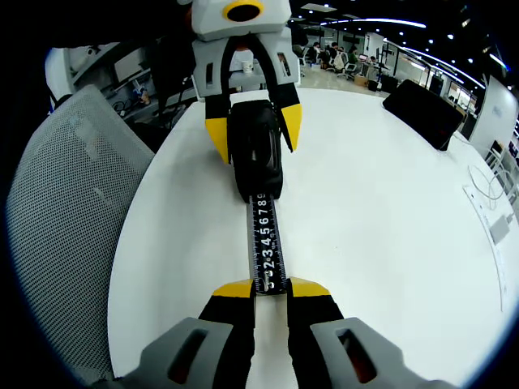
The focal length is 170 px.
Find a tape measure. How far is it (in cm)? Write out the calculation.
Location: (268, 255)
Edge pixels: (252, 246), (280, 242)
Size in the image = sqrt((280 - 252)^2 + (246 - 242)^2) = 28 px
True size: about 2.3 cm
Depth = focal length * true size / size in the image = 170 * 2.3 / 28 = 14.0 cm
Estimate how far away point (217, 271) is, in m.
0.132
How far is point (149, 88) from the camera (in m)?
0.793
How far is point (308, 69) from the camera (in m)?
3.678
